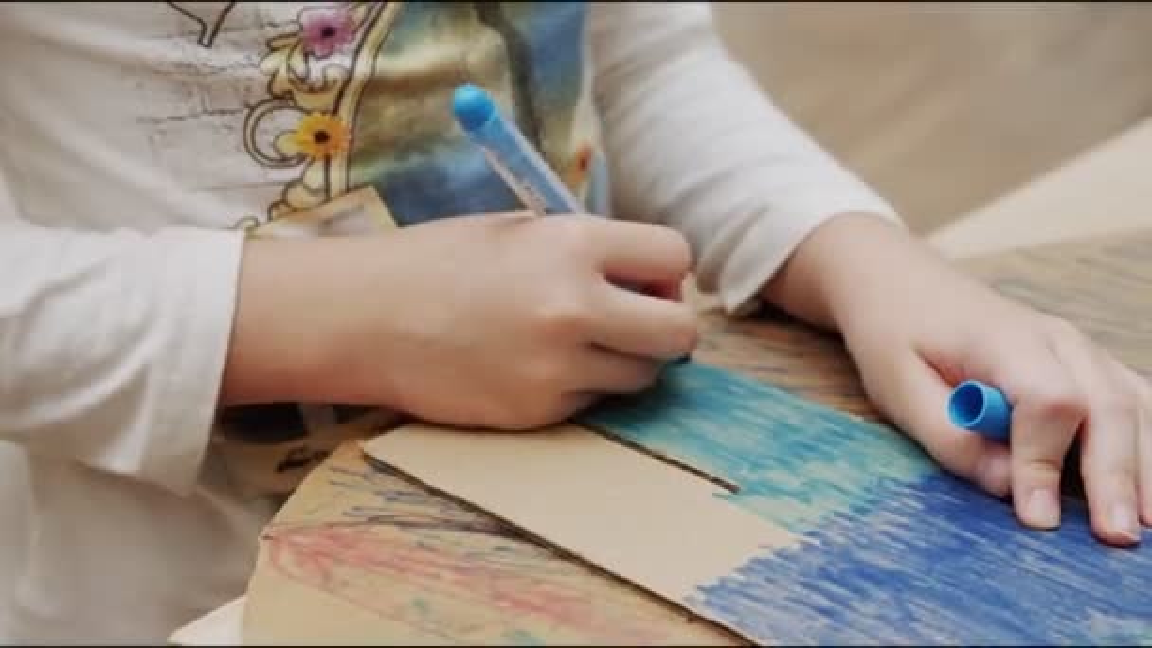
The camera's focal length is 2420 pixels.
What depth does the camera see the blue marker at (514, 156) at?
74.7 centimetres
